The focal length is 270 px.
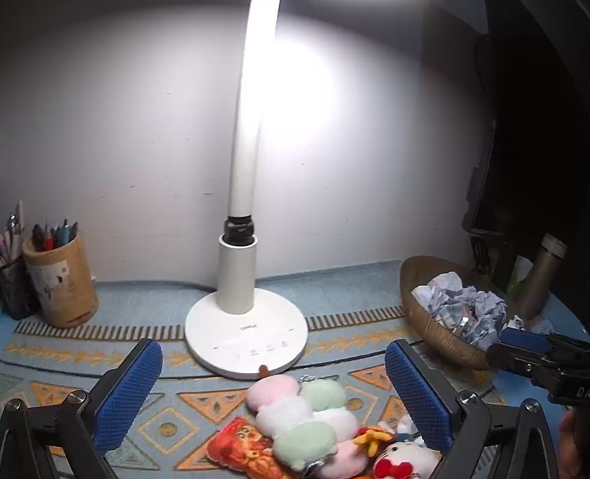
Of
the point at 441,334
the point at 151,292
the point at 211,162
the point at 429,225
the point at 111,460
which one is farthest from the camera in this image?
the point at 429,225

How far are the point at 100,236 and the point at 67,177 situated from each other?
10.4 centimetres

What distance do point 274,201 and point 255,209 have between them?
2.8cm

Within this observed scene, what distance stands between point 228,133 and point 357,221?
0.795 ft

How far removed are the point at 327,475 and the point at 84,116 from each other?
0.483m

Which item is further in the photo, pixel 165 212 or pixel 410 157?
pixel 410 157

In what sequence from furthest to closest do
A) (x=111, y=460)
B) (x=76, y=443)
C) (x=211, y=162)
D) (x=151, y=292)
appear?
(x=151, y=292), (x=211, y=162), (x=111, y=460), (x=76, y=443)

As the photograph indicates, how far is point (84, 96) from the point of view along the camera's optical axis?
0.230 metres

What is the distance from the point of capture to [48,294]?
226 mm

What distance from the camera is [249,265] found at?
12.48 inches

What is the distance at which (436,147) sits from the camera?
41.3cm

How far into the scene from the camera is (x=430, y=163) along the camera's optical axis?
42.5 centimetres

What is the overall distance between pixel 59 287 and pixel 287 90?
0.390 m

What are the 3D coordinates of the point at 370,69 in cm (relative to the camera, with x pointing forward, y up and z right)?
(32.8, 25.5, 11.7)

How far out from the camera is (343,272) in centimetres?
46.4

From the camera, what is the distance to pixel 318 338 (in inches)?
13.50

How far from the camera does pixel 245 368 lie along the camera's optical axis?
26.0 cm

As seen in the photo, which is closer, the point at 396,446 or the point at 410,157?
the point at 396,446

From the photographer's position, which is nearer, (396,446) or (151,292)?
(396,446)

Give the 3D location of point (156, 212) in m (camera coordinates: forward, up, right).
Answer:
(0.331, 0.040, -0.190)

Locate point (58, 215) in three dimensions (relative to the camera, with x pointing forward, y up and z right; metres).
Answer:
(0.278, 0.045, -0.344)

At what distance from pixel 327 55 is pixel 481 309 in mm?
468

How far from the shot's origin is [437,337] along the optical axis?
0.279 metres
